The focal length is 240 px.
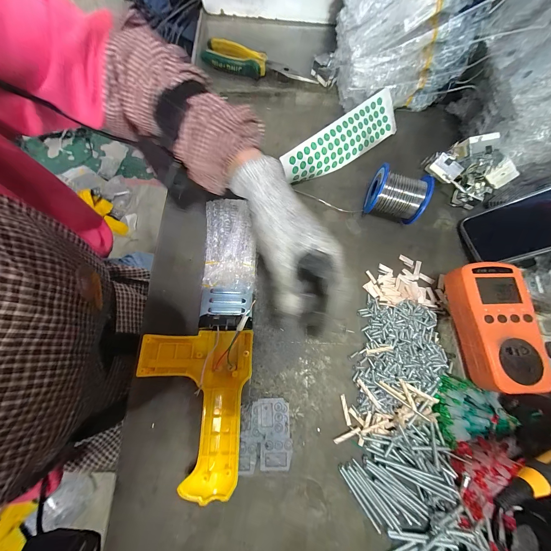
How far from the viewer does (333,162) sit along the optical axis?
0.344 metres

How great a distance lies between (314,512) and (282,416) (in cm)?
9.3

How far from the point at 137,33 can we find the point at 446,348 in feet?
1.516

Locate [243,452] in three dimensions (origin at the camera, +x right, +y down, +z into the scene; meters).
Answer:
(-0.035, 0.190, 0.255)

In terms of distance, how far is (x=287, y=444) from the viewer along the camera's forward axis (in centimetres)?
25.9

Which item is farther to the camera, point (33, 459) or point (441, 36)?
point (441, 36)

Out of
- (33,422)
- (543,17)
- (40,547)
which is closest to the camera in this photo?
(33,422)

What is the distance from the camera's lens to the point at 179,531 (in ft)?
0.772

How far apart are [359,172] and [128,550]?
51.2 centimetres

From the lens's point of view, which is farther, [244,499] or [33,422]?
[244,499]

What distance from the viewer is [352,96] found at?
377mm

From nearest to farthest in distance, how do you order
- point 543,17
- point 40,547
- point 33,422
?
point 33,422
point 40,547
point 543,17

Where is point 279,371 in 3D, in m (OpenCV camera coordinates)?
(0.004, 0.113, 0.281)

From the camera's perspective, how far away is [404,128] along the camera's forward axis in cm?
39.0

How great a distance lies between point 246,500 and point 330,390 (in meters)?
0.139

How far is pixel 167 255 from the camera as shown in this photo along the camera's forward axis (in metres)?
0.310

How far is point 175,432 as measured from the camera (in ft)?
0.841

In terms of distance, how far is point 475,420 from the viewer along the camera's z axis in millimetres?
249

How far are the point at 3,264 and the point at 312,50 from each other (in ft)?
1.778

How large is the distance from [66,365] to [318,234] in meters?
0.270

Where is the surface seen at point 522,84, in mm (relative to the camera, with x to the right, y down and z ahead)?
(272, -210, 262)

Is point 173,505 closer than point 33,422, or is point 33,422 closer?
point 33,422

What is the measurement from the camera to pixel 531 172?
33.4 cm
